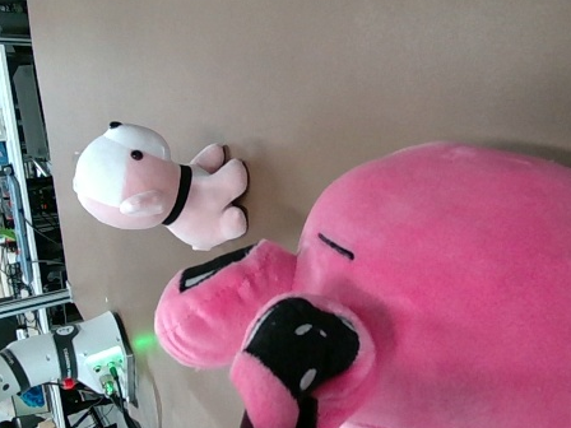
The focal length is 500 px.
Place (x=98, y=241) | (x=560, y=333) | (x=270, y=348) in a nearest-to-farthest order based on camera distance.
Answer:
(x=270, y=348), (x=560, y=333), (x=98, y=241)

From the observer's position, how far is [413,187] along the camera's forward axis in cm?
20.2

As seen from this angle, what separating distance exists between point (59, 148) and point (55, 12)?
0.413 meters

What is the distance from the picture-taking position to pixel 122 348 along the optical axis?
46.35 inches

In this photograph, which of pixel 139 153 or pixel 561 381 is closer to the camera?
pixel 561 381

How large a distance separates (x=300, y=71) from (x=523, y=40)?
0.223 m

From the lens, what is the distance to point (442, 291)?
6.61 inches

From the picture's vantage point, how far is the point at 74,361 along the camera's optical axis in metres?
1.137

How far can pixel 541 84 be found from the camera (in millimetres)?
274

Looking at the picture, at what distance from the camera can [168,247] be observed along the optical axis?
2.775 feet

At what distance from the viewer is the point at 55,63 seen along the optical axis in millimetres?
1360

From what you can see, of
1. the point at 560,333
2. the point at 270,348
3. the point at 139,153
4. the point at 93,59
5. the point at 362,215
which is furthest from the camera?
the point at 93,59

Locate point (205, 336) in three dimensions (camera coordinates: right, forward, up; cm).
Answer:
(-2.9, 17.9, -4.5)

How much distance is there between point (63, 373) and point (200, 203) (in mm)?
804

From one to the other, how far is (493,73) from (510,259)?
0.170 metres

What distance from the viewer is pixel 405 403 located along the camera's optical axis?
16.1cm

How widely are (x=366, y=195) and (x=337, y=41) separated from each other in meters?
0.251

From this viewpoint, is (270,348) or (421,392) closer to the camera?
(270,348)

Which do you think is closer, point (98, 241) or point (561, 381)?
point (561, 381)

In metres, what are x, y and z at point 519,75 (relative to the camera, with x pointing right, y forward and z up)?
(0.137, 0.285, 0.081)

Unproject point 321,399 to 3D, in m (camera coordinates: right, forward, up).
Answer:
(0.011, 0.140, -0.054)

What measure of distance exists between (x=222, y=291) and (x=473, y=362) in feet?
0.302

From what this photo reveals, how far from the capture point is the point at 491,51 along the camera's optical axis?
29.8 cm
